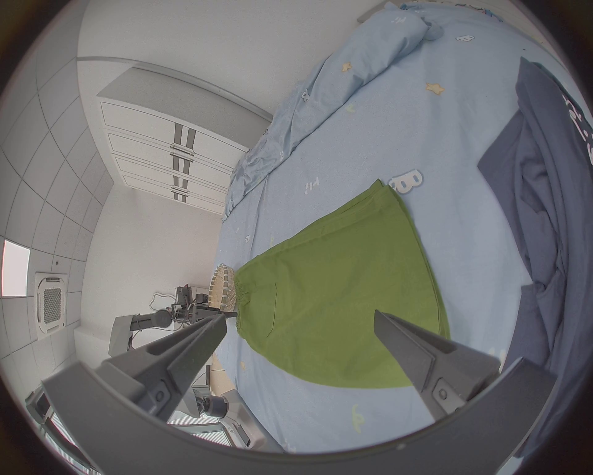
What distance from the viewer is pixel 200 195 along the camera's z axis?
1942 mm

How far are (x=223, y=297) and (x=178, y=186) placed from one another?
193.5cm

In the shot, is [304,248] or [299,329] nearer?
[299,329]

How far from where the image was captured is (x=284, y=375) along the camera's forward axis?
0.286 m

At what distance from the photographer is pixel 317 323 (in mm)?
242

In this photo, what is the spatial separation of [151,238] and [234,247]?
2871 mm

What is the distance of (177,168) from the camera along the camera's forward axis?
4.634ft

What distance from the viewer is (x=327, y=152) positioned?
36.9 cm

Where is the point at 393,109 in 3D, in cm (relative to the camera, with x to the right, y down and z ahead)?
(19.1, -25.2, 23.0)

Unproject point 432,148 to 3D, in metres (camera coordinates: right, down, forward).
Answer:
(0.196, -0.129, 0.168)

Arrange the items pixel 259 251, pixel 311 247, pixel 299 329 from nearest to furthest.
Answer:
pixel 299 329 < pixel 311 247 < pixel 259 251

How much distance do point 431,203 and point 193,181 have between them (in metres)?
2.116

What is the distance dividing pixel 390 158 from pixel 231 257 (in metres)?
0.813

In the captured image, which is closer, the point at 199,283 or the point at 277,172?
the point at 277,172

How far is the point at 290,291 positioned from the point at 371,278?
0.550ft

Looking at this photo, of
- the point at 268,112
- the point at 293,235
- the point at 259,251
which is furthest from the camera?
the point at 268,112

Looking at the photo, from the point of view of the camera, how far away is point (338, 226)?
0.275 meters

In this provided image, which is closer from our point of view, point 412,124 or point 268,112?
point 412,124

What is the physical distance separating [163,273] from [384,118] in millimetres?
3764

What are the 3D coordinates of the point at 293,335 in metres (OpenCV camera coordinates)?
(-0.003, 0.178, 0.266)

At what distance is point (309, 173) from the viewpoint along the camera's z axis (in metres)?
0.412

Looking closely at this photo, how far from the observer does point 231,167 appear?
1.434m

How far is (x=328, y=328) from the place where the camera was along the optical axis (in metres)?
0.225
